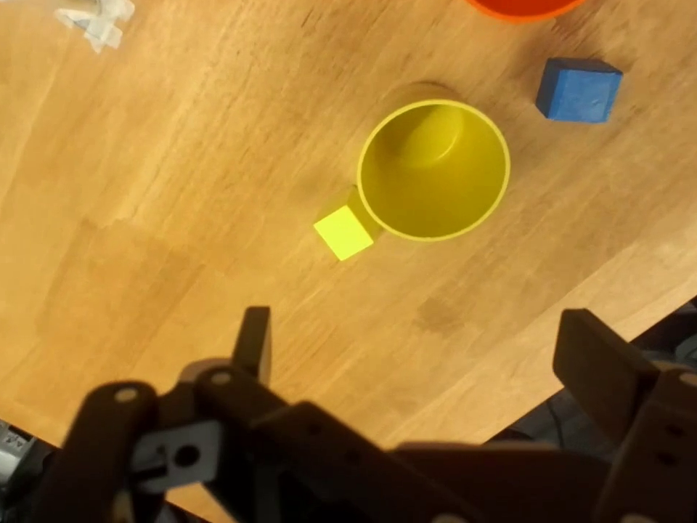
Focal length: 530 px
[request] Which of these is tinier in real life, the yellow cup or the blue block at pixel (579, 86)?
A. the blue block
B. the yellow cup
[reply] A
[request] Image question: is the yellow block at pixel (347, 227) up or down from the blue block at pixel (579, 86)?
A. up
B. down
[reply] B
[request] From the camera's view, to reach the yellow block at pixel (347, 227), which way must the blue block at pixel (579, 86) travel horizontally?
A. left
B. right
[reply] A
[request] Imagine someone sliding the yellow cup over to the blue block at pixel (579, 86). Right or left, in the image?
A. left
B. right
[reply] B
